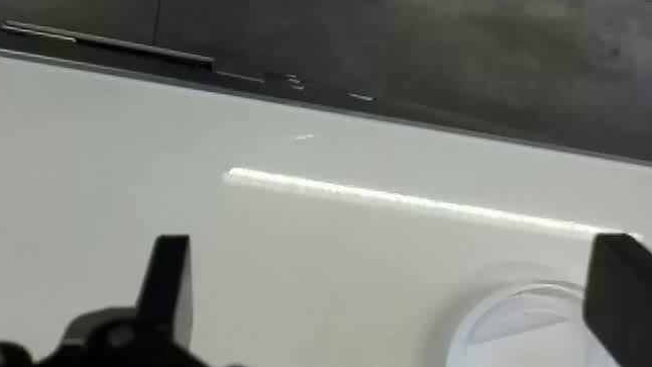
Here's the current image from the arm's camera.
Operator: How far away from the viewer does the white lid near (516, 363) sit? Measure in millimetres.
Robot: 389 millimetres
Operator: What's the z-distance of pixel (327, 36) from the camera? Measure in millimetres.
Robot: 1152 millimetres
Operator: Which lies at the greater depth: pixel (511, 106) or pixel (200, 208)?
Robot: pixel (511, 106)
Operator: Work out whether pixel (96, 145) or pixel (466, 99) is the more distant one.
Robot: pixel (466, 99)
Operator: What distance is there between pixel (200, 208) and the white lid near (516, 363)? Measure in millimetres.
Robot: 179 millimetres
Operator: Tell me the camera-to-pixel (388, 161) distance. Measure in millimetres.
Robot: 356 millimetres
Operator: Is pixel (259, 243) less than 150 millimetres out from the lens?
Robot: nope
